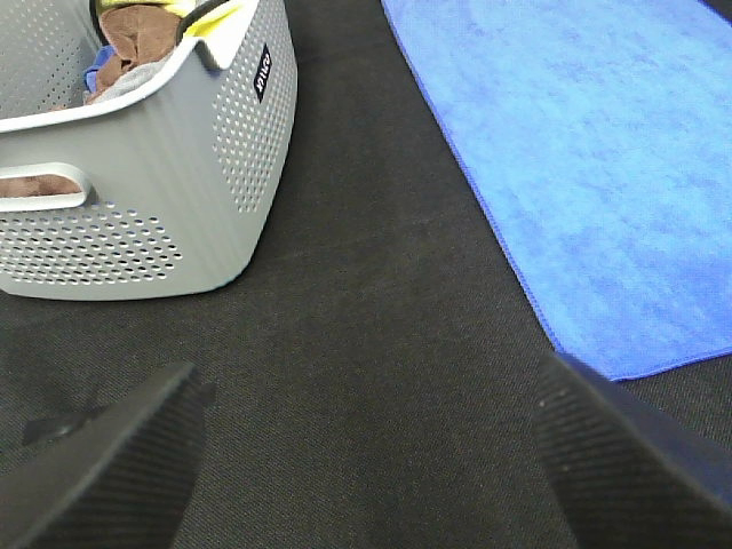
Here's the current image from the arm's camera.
### Work out how far pixel (573,72) is from the camera's viewpoint. Report lengths in m. Tell me briefly.
Depth: 0.574 m.

### Work out how far pixel (588,327) is from the camera's viewpoint. Report lengths in m. Tell me briefly.
Depth: 0.392 m.

### Work out how far pixel (88,280) is from the camera's viewpoint. Report lengths in m. Tell me briefly.
Depth: 0.422 m.

### Work out how far pixel (612,63) is from the camera's viewpoint. Report lengths in m. Tell me briefly.
Depth: 0.574 m.

### Work out how far pixel (21,479) is from the camera's viewpoint. Report lengths in m. Tell me briefly.
Depth: 0.076 m.

